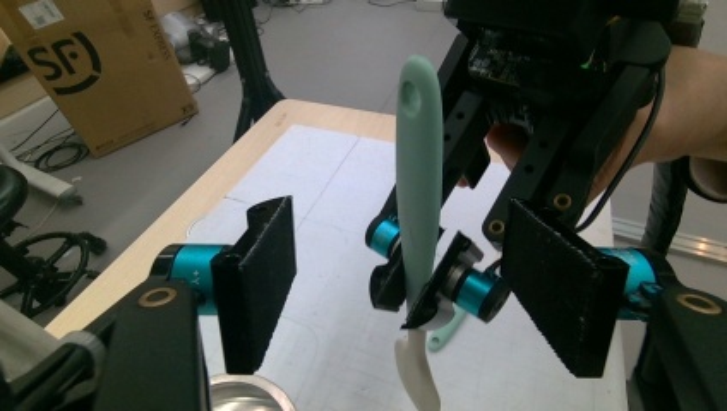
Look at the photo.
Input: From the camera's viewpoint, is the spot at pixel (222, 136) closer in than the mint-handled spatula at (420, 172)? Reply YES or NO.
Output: NO.
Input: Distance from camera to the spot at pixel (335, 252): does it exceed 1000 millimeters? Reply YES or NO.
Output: NO.
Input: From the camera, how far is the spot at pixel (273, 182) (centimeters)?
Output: Its depth is about 54.6 centimeters.
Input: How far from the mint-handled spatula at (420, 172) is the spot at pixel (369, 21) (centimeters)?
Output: 279.5 centimeters or so.
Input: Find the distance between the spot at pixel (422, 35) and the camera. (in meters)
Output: About 2.388 meters from the camera.
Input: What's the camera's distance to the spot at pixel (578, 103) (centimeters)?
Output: The spot at pixel (578, 103) sits about 12.6 centimeters away.
